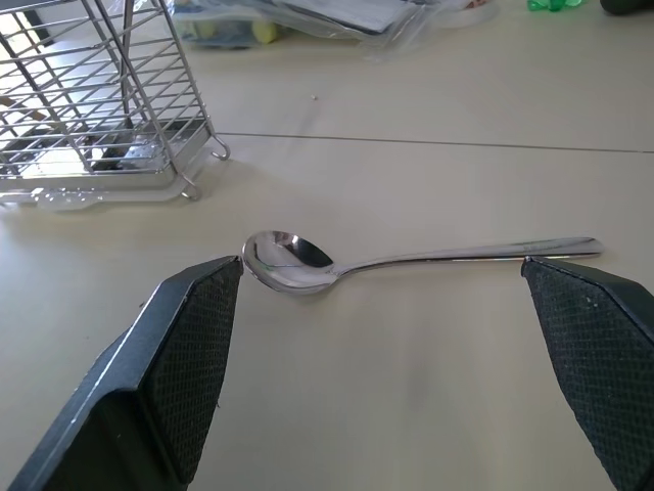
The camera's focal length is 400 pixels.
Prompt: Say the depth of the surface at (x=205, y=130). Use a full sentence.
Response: The surface at (x=205, y=130) lies at roughly 32.3 centimetres from the camera.

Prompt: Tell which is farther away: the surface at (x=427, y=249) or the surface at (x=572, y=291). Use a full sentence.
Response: For the surface at (x=427, y=249) versus the surface at (x=572, y=291), the deeper object is the surface at (x=427, y=249).

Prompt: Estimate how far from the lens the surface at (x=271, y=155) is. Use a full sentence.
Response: The estimated depth of the surface at (x=271, y=155) from the camera is 30.8 centimetres.

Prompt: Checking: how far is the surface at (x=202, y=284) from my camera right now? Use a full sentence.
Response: The camera depth at the surface at (x=202, y=284) is 7.8 centimetres.

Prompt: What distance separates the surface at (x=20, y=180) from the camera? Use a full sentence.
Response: The camera sees the surface at (x=20, y=180) at a depth of 32.9 centimetres.

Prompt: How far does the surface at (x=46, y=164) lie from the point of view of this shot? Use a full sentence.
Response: The surface at (x=46, y=164) appears at a camera distance of 32.4 centimetres.

